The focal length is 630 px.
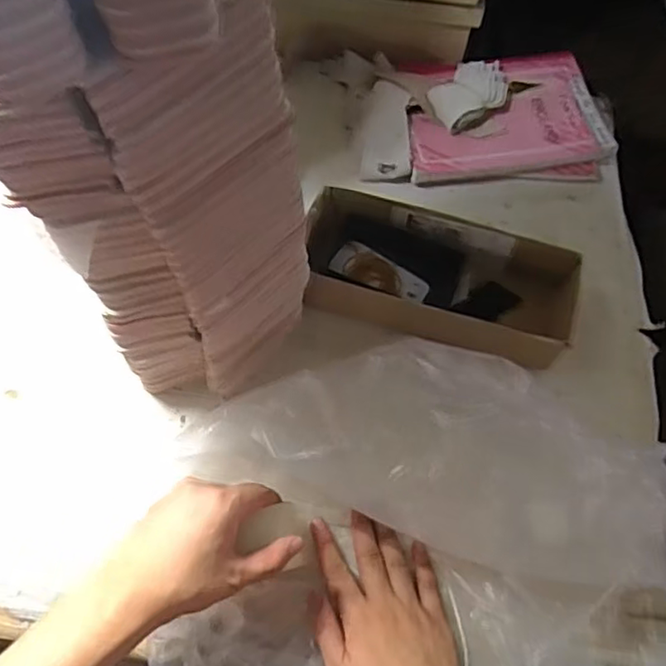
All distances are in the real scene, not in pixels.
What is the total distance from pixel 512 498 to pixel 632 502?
0.284 ft

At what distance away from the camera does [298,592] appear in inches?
20.07

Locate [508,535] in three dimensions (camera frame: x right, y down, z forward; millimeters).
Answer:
(136, 158, 487)

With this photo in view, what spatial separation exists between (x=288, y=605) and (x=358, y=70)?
640 mm

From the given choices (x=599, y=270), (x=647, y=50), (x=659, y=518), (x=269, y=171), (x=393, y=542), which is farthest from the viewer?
(x=647, y=50)

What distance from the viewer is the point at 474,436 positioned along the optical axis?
475mm

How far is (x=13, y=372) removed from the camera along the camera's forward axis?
0.608m

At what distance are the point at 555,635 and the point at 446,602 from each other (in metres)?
0.085

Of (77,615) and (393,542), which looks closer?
(77,615)

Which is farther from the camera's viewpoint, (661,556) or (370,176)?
(370,176)

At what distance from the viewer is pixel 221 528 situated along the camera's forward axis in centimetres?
41.4

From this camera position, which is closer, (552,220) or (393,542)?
(393,542)

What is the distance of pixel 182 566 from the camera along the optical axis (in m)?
0.393

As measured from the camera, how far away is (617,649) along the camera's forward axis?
513mm

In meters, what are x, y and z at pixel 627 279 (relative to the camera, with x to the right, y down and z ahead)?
(0.332, -0.060, 0.705)

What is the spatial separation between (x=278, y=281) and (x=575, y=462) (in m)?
0.276

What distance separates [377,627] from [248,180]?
1.131 feet

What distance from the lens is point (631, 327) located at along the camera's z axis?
674mm

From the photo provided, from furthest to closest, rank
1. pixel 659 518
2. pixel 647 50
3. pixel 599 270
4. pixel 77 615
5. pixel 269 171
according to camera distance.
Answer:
pixel 647 50
pixel 599 270
pixel 659 518
pixel 269 171
pixel 77 615

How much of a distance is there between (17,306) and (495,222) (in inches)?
21.31

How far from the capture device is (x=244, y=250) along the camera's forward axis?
44.0cm

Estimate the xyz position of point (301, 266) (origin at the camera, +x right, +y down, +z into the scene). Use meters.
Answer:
(-0.027, -0.058, 0.545)

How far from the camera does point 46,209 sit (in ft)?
1.241
